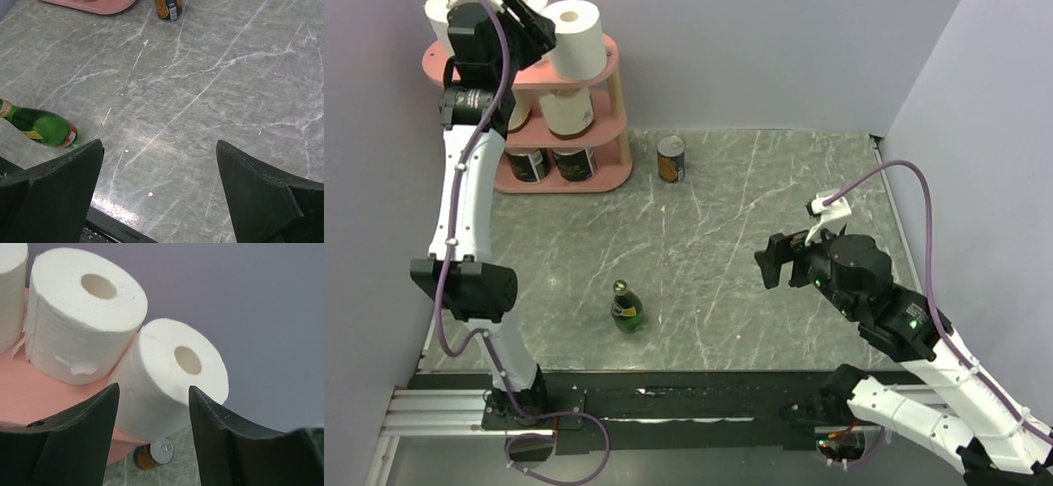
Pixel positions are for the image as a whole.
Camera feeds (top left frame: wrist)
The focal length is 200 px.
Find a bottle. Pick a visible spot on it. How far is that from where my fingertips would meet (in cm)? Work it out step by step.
Where the fingertips would meet: at (158, 145), depth ≈ 14.9 cm
Bottle: at (43, 130), depth ≈ 37.0 cm
Ahead = object depth − fingertip depth = 37.0 − 14.9 = 22.1 cm
Right of the fingertips ≈ -22.4 cm
Down from the fingertips ≈ 0.1 cm
Total distance = √(ahead² + right² + down²) = √(22.1² + (-22.4)² + 0.1²) = 31.5 cm
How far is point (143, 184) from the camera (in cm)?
41.5
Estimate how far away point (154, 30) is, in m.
0.550
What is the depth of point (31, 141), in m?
0.482
